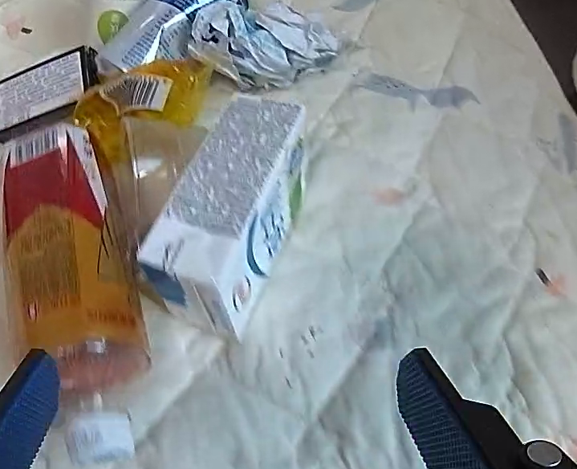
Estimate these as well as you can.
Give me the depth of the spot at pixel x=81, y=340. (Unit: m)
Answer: Approx. 0.188 m
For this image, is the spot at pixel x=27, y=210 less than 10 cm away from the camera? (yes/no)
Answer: No
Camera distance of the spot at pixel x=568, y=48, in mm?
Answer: Approx. 375 mm
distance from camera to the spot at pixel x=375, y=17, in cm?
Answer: Approx. 36.4 cm
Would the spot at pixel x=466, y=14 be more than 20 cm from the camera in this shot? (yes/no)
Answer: Yes
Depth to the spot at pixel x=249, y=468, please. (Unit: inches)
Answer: Approx. 8.3 in
